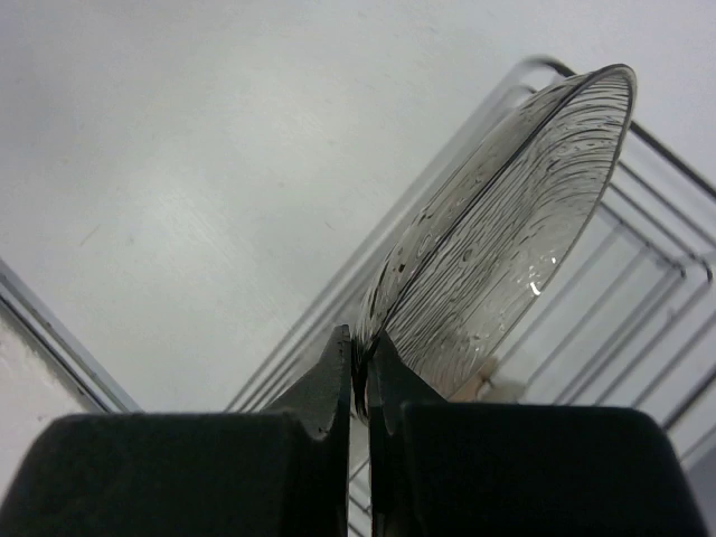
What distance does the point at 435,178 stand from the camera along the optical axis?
0.429m

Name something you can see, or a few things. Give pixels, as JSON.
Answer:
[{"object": "clear plate", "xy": [503, 224]}]

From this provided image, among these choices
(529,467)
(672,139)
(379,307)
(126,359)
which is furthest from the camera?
(126,359)

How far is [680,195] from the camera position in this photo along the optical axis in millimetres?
409

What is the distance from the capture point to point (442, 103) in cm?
42.8

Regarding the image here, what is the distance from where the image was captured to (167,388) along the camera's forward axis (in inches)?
17.80

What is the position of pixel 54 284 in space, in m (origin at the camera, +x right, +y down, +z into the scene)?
(-0.329, 0.014, 0.463)

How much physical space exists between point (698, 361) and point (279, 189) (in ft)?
1.416

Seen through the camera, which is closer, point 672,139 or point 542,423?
point 542,423

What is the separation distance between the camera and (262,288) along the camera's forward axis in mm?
443

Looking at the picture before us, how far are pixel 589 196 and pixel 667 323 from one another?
0.298m

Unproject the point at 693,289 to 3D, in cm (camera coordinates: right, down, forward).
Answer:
(30.7, 1.6, 40.6)

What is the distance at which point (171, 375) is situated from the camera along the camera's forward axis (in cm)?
45.2

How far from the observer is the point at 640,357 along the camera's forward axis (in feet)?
1.340

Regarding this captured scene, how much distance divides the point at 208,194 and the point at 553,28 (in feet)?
1.232

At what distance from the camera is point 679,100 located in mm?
409

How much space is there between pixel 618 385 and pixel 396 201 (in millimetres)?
272

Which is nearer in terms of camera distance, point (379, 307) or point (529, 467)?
point (529, 467)
